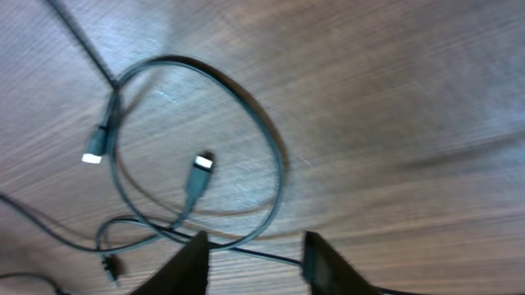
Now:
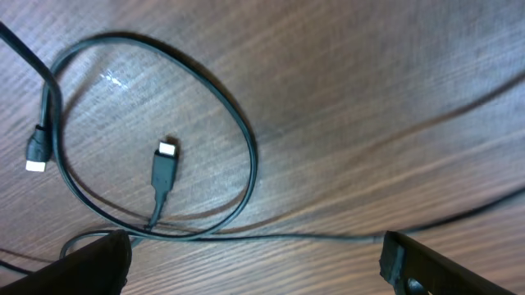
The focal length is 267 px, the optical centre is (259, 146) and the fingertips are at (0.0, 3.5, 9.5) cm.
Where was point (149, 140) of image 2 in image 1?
[190, 152]
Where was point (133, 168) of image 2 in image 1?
[171, 172]
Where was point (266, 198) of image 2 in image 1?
[285, 219]
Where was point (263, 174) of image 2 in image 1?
[286, 198]
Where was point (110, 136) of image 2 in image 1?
[156, 142]
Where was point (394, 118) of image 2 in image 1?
[419, 170]
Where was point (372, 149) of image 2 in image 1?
[393, 194]
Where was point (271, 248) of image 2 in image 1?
[282, 265]
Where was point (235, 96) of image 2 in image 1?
[274, 127]
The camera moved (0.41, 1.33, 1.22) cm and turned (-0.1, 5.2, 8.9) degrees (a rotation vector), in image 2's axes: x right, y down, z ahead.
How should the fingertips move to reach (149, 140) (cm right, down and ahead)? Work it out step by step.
In image 1: (190, 152)
Lens distortion: small
Without the rotation = (190, 152) rotated by (0.1, -5.2, -8.9) degrees = (165, 165)
Shift in y = 165 - 140 = 25 px
Pixels from centre = 165 - 146 = 19 px
Depth = (focal length · move down - pixels from centre · move ahead) / shift = (267 · 1.33 - 19 · 1.22) / 25 = (355.11 - 23.18) / 25 = 331.93 / 25 = 13.3 cm
Right of the camera = (x - centre x) · depth / focal length = (149 - 259) · 13.3 / 267 = -5.5 cm
Down from the camera = (y - centre y) · depth / focal length = (140 - 146) · 13.3 / 267 = -0.3 cm
From the fingertips = (right, down, depth) - fingertips = (-5.5, -0.3, 13.3) - (0.0, 3.5, 9.5) = (-5.5, -3.8, 3.8) cm
Would closing now pinch that exact spot? no
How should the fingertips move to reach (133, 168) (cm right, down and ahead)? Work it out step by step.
In image 1: (171, 172)
Lens distortion: small
Without the rotation = (171, 172) rotated by (0.1, -5.2, -8.9) degrees = (149, 188)
Shift in y = 188 - 168 = 20 px
Pixels from centre = 188 - 146 = 42 px
Depth = (focal length · move down - pixels from centre · move ahead) / shift = (267 · 1.33 - 42 · 1.22) / 20 = (355.11 - 51.24) / 20 = 303.87 / 20 = 15.2 cm
Right of the camera = (x - centre x) · depth / focal length = (133 - 259) · 15.2 / 267 = -7.2 cm
Down from the camera = (y - centre y) · depth / focal length = (168 - 146) · 15.2 / 267 = 1.3 cm
From the fingertips = (right, down, depth) - fingertips = (-7.2, 1.3, 15.2) - (0.0, 3.5, 9.5) = (-7.2, -2.2, 5.7) cm
Would closing now pinch that exact spot? no
